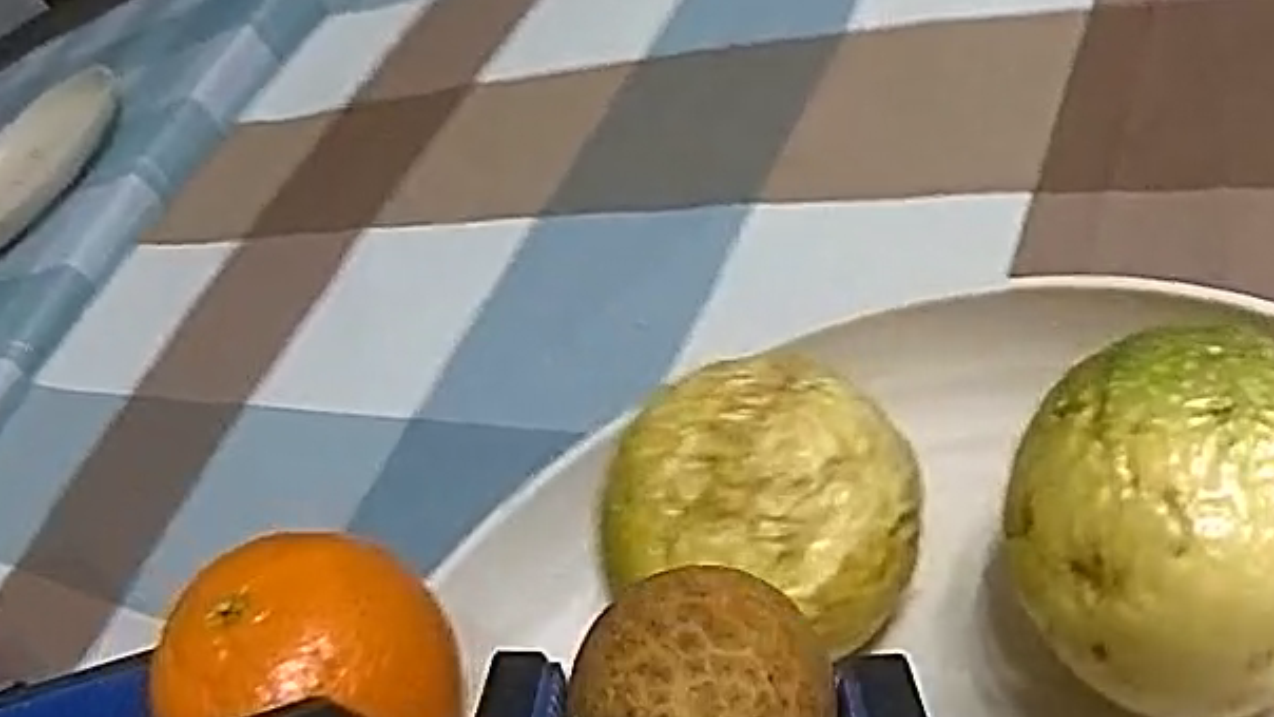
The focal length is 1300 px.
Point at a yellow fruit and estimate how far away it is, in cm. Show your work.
Location: (768, 471)
Opposite edges: (617, 447), (919, 536)
Apparent span = √((919 - 617)² + (536 - 447)²) = 315 px
Physical span ≈ 4.4 cm
Distance from the camera = focal length · physical span / apparent span = 1300 · 4.4 / 315 = 18.2 cm
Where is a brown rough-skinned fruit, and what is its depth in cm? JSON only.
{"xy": [699, 709], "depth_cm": 10.2}
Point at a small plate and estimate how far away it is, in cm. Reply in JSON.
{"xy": [55, 129], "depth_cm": 86.4}
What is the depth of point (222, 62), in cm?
83.8
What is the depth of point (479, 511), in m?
0.264
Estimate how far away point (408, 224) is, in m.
0.359
